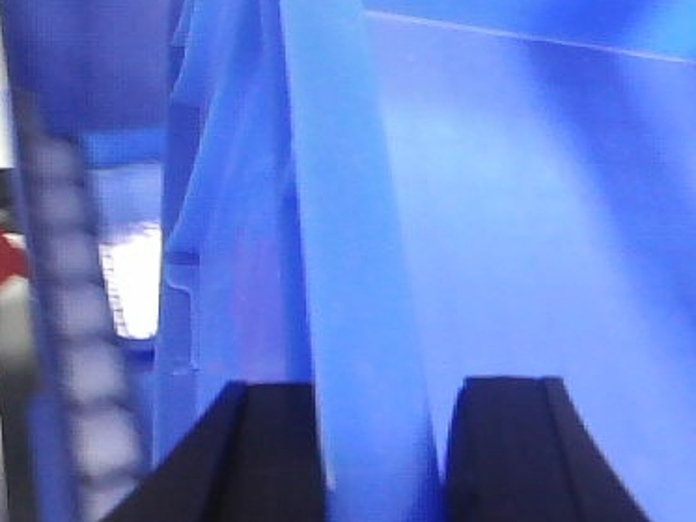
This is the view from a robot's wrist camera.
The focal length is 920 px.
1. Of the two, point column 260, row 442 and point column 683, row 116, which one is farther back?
point column 683, row 116
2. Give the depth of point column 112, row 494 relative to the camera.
about 404 millimeters
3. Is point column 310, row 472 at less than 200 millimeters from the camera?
yes
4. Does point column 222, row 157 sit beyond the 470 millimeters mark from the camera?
no
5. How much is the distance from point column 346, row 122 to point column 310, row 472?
about 44 millimeters
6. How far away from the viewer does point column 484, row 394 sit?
about 102 millimeters
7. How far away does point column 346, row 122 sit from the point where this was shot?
about 117 millimeters
